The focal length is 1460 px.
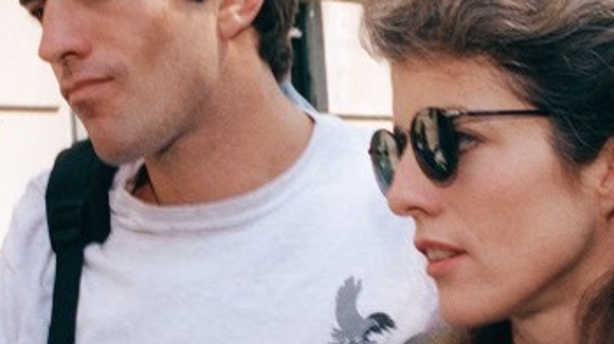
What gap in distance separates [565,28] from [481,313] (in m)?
0.41

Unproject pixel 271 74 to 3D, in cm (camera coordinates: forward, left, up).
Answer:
(263, 6, 17)

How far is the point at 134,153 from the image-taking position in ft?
7.85

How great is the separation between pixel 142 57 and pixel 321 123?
1.16ft

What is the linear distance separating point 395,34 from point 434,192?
0.78 ft

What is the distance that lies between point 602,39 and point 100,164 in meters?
0.94

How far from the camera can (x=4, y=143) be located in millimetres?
5662

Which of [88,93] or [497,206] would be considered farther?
[88,93]

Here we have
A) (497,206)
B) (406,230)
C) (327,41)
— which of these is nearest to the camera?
(497,206)

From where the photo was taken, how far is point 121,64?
95.3 inches

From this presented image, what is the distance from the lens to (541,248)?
2050mm

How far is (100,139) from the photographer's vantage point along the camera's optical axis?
240 cm

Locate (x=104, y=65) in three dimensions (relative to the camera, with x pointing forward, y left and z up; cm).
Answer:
(241, 33, 17)

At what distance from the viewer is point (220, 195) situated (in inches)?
96.8

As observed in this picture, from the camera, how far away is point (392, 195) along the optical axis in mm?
2117

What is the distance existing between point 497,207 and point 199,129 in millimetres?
635

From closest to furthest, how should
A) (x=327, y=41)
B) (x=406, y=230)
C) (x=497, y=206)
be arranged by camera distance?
(x=497, y=206)
(x=406, y=230)
(x=327, y=41)

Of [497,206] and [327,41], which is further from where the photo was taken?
[327,41]

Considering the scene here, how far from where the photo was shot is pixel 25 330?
2.44m

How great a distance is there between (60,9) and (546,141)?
2.85 feet

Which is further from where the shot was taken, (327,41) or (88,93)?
(327,41)

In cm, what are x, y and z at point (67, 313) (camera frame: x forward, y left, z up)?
(238, 39, -23)

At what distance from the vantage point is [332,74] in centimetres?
686
